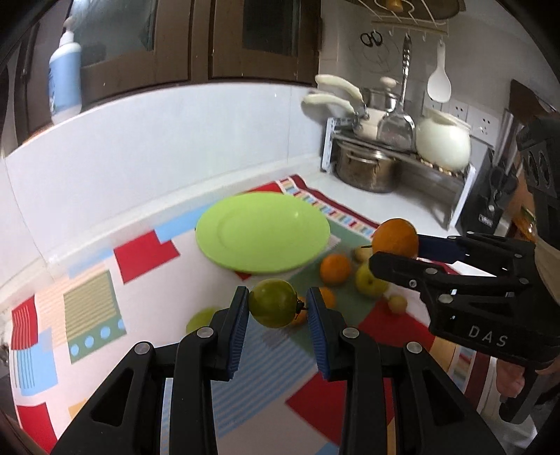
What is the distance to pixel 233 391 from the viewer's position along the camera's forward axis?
0.166 metres

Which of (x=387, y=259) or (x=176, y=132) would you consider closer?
(x=387, y=259)

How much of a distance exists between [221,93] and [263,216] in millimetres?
249

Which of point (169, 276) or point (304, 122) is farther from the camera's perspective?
point (304, 122)

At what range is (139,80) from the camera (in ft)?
0.819

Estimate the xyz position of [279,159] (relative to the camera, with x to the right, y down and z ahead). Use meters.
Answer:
(0.005, -0.194, 0.510)

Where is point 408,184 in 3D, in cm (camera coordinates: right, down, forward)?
(43.9, -17.7, 60.7)

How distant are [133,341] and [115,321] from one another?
0.046m

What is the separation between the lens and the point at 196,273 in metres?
0.288

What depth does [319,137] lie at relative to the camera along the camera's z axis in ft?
1.872

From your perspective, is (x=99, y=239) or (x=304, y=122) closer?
(x=99, y=239)

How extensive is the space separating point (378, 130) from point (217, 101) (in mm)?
375

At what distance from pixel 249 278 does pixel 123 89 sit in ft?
1.312

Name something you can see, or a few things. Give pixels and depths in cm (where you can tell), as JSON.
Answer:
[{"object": "orange", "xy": [396, 236], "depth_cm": 13.2}, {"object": "patterned mat", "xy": [140, 280], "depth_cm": 26.7}, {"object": "green plate", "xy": [263, 238], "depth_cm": 34.8}, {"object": "yellow-green apple", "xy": [371, 282]}, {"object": "small yellow fruit", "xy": [397, 303], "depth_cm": 22.8}, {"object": "larger green fruit", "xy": [203, 317], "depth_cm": 18.4}]

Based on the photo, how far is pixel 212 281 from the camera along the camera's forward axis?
11.01 inches

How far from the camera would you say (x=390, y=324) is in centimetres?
22.8

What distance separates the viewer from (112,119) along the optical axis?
216 mm

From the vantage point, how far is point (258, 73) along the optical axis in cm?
40.2
